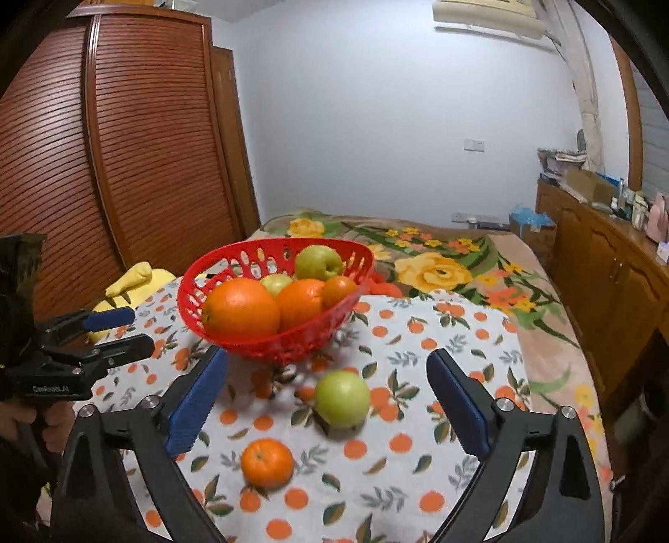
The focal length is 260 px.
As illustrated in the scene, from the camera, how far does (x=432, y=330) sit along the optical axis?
12.27 inches

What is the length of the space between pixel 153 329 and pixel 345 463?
39.0cm

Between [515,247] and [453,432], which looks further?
[515,247]

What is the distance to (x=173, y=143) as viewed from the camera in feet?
2.904

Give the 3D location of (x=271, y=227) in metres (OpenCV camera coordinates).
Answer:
(-0.309, -0.274, 1.382)

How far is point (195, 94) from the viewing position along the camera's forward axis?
2.999ft

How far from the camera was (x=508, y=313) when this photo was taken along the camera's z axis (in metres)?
0.658

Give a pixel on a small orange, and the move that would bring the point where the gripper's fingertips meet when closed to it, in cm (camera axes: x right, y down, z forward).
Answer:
[268, 457], offset (-4.9, 10.7, 3.4)

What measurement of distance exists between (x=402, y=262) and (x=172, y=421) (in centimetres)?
103.3

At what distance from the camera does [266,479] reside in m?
0.152

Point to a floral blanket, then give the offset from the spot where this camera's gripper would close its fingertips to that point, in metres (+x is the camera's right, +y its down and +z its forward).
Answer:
[439, 267], offset (0.440, -0.072, 0.821)

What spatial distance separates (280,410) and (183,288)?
0.188 m

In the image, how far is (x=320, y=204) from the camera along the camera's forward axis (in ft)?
7.522

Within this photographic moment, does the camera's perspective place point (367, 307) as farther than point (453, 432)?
Yes

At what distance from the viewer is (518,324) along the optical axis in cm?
60.5

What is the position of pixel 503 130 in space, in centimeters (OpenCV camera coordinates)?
(134.4, -111.8, 138.7)

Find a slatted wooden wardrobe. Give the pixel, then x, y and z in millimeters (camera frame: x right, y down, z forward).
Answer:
(146, 166), at (-737, -449, 785)

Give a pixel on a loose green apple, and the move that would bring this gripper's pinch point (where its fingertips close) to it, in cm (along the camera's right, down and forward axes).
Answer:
[343,399], offset (1.1, 6.6, 6.8)

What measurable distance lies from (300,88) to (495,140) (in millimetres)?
1629

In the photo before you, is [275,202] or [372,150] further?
[275,202]

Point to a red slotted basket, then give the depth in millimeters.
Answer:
[292, 340], 216 millimeters

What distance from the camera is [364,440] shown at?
0.659 ft
